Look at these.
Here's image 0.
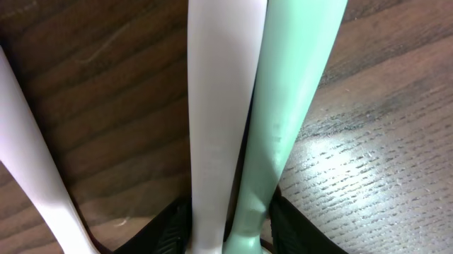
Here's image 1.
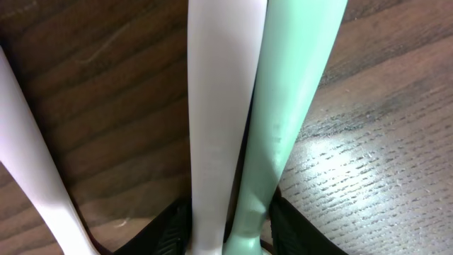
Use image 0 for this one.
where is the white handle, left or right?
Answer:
Left.
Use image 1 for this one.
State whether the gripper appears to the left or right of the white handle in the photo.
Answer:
Right.
